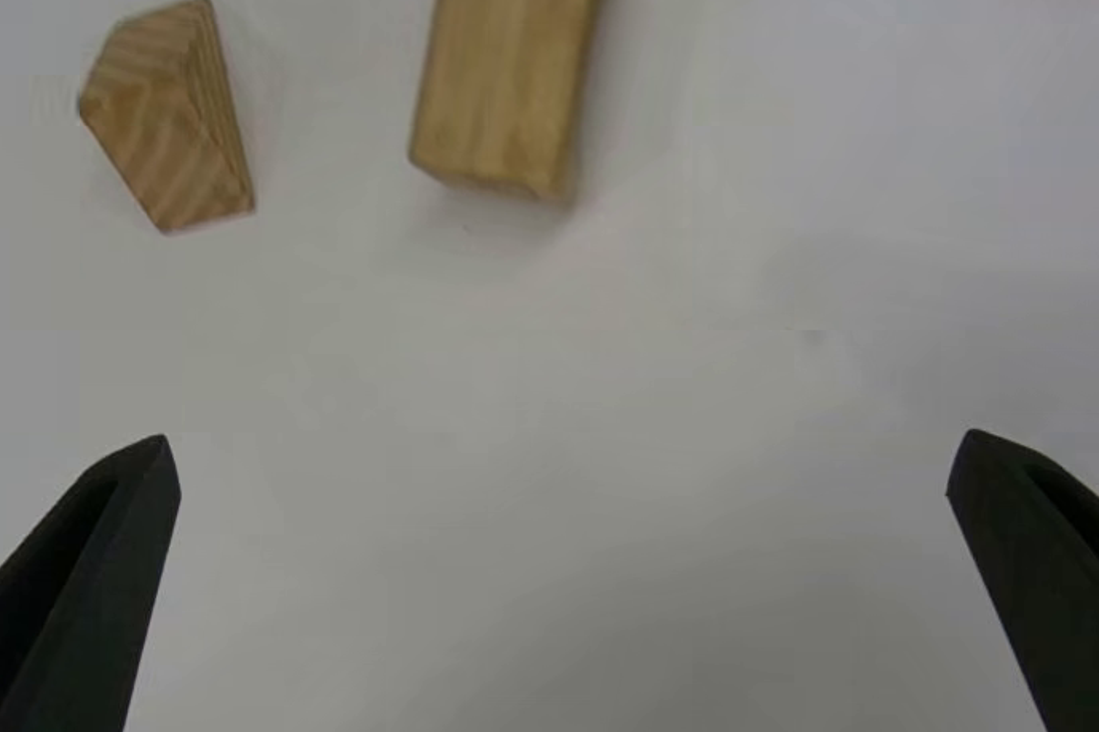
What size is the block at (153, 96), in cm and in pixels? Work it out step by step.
True size ~ 4.6 cm
Edge pixels: (136, 16), (182, 228)
Size in pixels = sqrt((182 - 136)**2 + (228 - 16)**2) = 217 px
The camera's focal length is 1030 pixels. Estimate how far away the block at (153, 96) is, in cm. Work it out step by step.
Depth = focal length * true size / size in pixels = 1030 * 4.6 / 217 = 21.8 cm
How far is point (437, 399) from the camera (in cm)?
23.1
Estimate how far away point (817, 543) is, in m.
0.22
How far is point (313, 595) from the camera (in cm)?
24.4
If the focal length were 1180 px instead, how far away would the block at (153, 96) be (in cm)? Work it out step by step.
Depth = focal length * true size / size in pixels = 1180 * 4.6 / 217 = 25.0 cm
